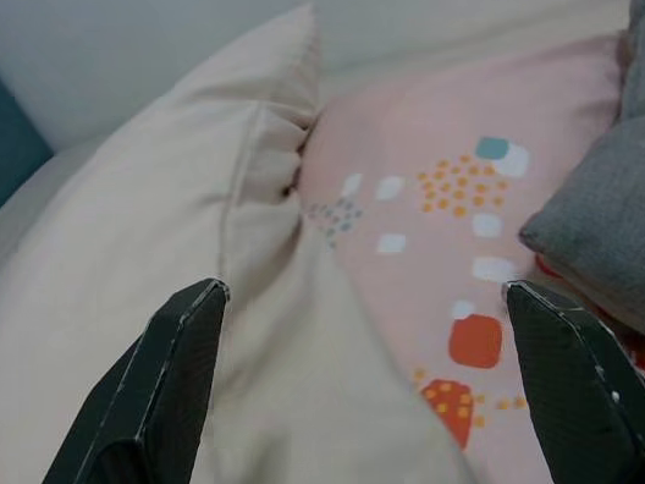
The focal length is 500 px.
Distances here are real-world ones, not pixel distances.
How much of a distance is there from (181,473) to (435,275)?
0.232 meters

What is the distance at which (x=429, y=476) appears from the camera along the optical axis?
0.596ft

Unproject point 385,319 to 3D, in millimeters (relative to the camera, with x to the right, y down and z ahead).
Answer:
(35, 44, 282)

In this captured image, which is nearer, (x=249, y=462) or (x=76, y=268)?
(x=249, y=462)

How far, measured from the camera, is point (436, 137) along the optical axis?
0.386 meters

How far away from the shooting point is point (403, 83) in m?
0.488

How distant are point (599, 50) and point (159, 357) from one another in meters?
0.503

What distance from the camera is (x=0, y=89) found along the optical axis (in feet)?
3.364

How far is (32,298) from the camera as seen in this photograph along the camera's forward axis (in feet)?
0.755

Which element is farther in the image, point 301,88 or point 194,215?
point 301,88

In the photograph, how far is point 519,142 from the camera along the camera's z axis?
357mm

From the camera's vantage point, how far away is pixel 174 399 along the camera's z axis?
80 mm

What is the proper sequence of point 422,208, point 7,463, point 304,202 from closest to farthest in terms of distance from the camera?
1. point 7,463
2. point 422,208
3. point 304,202

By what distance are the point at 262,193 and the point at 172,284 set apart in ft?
0.394

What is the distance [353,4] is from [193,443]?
0.923 m

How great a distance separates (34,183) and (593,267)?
1.083 metres

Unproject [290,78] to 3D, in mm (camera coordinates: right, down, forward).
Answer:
(-32, -160, 487)

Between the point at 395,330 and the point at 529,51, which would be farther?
the point at 529,51

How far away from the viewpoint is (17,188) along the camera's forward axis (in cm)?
103.4

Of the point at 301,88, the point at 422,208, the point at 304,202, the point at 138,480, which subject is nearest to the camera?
the point at 138,480

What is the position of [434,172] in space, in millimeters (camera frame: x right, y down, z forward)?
(80, -50, 356)

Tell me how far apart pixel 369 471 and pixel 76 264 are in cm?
16.6

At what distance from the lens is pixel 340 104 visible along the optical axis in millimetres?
525
